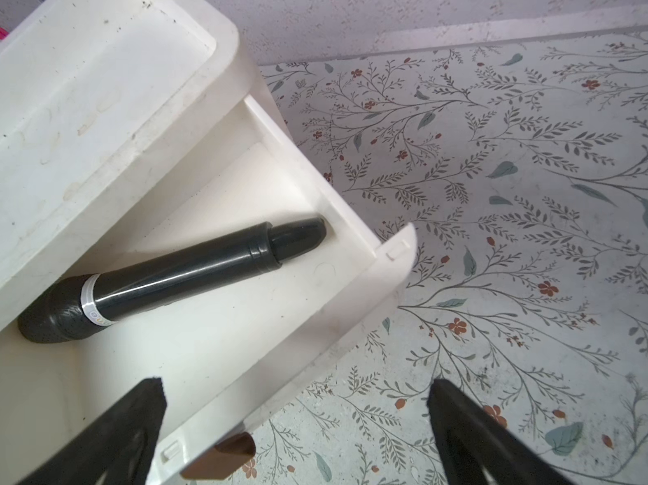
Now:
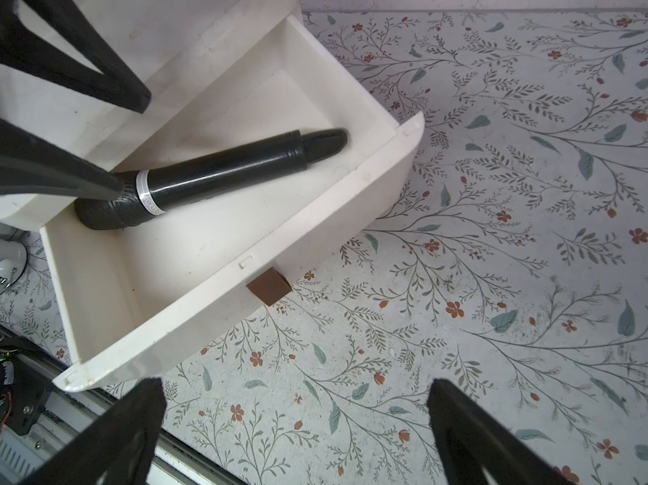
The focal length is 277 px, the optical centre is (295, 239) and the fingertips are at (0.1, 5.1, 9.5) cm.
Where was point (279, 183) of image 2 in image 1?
[251, 284]
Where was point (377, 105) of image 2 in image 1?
[354, 212]
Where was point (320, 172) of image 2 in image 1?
[299, 269]
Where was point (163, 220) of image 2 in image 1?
[123, 327]
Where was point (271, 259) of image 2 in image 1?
[213, 443]
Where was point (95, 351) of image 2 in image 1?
out of view
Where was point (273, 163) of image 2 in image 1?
[235, 265]
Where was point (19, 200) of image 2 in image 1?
out of view
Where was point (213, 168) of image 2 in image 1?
[166, 272]
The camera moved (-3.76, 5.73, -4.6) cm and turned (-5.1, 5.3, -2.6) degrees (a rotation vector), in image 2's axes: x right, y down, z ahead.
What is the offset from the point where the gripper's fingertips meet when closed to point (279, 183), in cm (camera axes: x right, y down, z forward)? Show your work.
In image 1: (251, 284)
Lens distortion: small, but non-square pixels can throw off triangulation
Depth by eye ≈ 24.5 cm
Right of the camera ≈ -1.4 cm
Down from the camera ≈ -4.6 cm
Offset = (right, down, depth) − fingertips = (-1.4, -4.6, 24.5) − (0.1, 5.1, 9.5) = (-1.5, -9.7, 15.0) cm
Would closing now pinch that exact spot? no
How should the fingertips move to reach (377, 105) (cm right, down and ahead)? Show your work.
In image 1: (354, 212)
Lens distortion: small, but non-square pixels can throw off triangulation
Depth by eye ≈ 17.4 cm
Right of the camera ≈ 5.2 cm
Down from the camera ≈ -7.9 cm
Offset = (right, down, depth) − fingertips = (5.2, -7.9, 17.4) − (0.1, 5.1, 9.5) = (5.1, -13.0, 7.9) cm
Would closing now pinch that exact spot? no
